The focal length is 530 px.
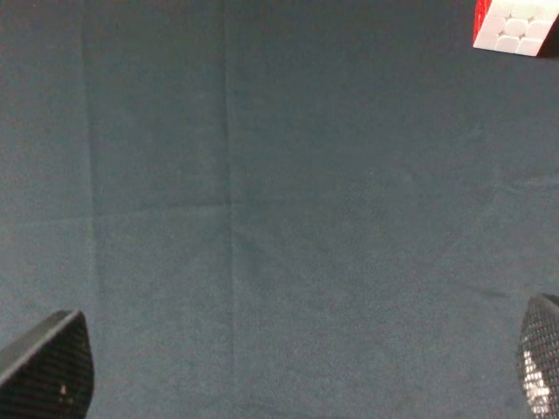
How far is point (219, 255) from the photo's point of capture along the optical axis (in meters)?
0.392

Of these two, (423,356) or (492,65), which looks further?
(492,65)

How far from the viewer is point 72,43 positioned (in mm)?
505

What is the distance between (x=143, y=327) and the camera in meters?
0.366

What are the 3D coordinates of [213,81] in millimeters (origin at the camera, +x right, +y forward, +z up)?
(-59, 477, 113)

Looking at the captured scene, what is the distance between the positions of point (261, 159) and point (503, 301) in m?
0.208

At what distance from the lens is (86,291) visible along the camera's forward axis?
381 millimetres

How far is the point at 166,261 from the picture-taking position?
391 mm

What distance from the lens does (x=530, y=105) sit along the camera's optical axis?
450 millimetres

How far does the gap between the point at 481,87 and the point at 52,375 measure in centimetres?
44.4

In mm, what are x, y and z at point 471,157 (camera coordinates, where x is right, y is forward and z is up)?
(153, 427, 40)

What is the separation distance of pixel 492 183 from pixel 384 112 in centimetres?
10.5

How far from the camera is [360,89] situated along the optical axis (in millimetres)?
466

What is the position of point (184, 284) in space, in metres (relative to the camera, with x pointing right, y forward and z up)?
(-0.067, 0.381, -0.055)

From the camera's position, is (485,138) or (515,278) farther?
(485,138)

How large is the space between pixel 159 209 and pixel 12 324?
12.8 cm

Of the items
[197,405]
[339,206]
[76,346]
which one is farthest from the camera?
[339,206]

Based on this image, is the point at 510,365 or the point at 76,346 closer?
the point at 76,346

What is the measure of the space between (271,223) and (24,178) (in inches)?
8.03

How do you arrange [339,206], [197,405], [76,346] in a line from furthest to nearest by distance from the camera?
[339,206] → [197,405] → [76,346]

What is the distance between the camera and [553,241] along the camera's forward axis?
387mm

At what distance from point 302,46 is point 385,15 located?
8.7 cm

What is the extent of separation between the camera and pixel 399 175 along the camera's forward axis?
0.421m
